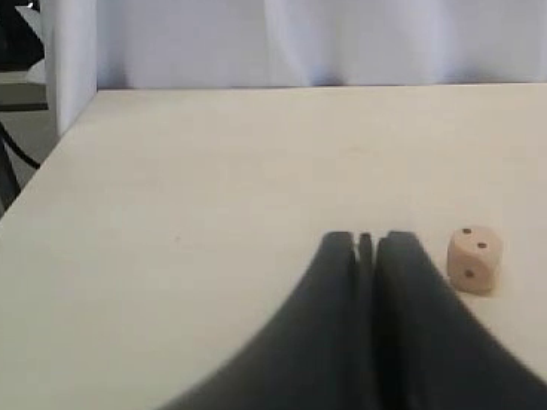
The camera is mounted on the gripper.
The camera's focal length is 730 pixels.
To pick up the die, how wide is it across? Approx. 2.9 cm.
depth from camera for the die Approx. 42.3 cm.
